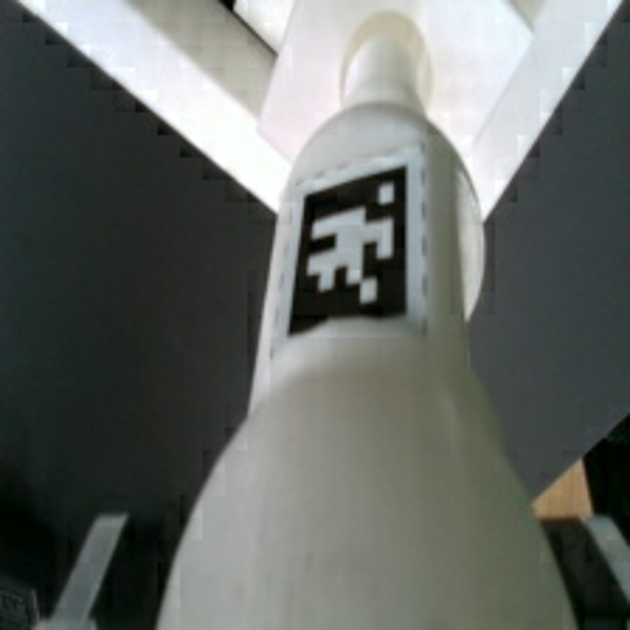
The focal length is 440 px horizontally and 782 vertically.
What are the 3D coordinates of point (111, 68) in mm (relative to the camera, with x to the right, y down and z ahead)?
(-78, -51, 168)

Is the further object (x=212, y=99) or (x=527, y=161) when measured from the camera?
(x=527, y=161)

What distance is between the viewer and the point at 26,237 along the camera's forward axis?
0.833 feet

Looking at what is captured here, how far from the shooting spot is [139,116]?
0.214 m

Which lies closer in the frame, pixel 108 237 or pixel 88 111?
pixel 88 111

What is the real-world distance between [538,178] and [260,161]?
0.423 feet

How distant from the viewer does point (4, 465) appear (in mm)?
364

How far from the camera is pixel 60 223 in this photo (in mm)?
247

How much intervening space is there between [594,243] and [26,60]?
10.85 inches

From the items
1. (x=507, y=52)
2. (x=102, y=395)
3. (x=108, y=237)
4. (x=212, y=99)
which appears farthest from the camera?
(x=102, y=395)

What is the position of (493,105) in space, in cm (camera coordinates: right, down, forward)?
(4.9, -3.3, 12.7)

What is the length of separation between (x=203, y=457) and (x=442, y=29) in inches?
10.41

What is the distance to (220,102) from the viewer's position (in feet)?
0.558

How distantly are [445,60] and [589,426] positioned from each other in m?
0.219

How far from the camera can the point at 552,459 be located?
0.295 metres

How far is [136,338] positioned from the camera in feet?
0.926

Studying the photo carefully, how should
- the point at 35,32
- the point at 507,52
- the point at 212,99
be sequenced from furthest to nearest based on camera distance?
the point at 35,32 > the point at 212,99 > the point at 507,52

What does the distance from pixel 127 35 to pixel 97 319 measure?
14.7 cm

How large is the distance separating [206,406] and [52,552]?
213mm

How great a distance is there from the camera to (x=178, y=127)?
17.6 cm

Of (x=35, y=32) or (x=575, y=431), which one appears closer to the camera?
(x=35, y=32)

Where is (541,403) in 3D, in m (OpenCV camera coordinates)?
(0.136, 0.032, 0.273)

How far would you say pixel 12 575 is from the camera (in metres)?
0.370
